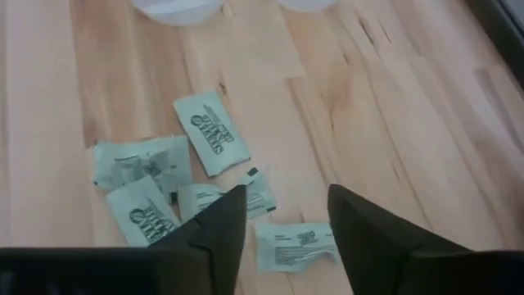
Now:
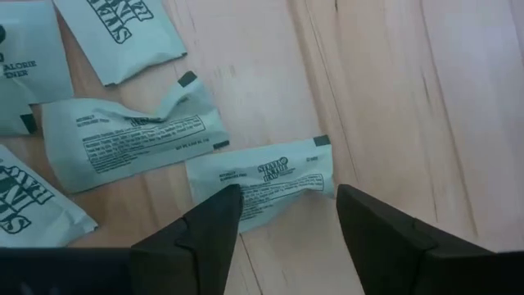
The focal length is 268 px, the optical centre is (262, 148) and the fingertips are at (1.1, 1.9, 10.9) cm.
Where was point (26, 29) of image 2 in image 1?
[173, 149]
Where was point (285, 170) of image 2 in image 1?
[313, 240]
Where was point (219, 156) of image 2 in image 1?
[275, 225]
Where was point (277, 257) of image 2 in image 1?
[308, 290]
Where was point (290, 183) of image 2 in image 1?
[316, 248]
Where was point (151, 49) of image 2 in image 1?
[233, 156]
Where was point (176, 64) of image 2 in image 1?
[245, 163]
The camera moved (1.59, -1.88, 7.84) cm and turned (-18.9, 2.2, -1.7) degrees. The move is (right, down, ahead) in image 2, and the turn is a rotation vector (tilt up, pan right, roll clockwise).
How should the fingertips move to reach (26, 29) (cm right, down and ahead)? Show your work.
Match in image 1: (173, 149)
Lens distortion: small
Without the rotation = (173, 149) rotated by (18.9, -2.2, 1.7) degrees = (157, 54)
Shift in x = 157 - 26 = 131 px
Pixels from centre = 157 - 262 = -105 px
Depth = (focal length * move right - pixels from centre * move ahead) / shift = (268 * 1.59 - (-105) * 7.84) / 131 = (426.12 - (-823.2)) / 131 = 1249.32 / 131 = 9.5 cm
Right of the camera = (x - centre x) * depth / focal length = (26 - 262) * 9.5 / 268 = -8.4 cm
Down from the camera = (y - centre y) * depth / focal length = (29 - 148) * 9.5 / 268 = -4.2 cm
Offset = (right, down, depth) - fingertips = (-8.4, -4.2, 9.5) - (1.1, 1.9, 10.9) = (-9.5, -6.1, -1.4) cm
Between the fingers? no
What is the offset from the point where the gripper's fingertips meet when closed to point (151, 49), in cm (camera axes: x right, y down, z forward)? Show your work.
Match in image 1: (233, 156)
Lens distortion: small
Without the rotation = (233, 156) rotated by (18.9, -2.2, 1.7) degrees = (222, 64)
Shift in x = 222 - 151 = 71 px
Pixels from centre = 222 - 262 = -40 px
Depth = (focal length * move right - pixels from centre * move ahead) / shift = (268 * 1.59 - (-40) * 7.84) / 71 = (426.12 - (-313.6)) / 71 = 739.72 / 71 = 10.4 cm
Right of the camera = (x - centre x) * depth / focal length = (151 - 262) * 10.4 / 268 = -4.3 cm
Down from the camera = (y - centre y) * depth / focal length = (49 - 148) * 10.4 / 268 = -3.8 cm
Offset = (right, down, depth) - fingertips = (-4.3, -3.8, 10.4) - (1.1, 1.9, 10.9) = (-5.4, -5.7, -0.5) cm
Between the fingers? no
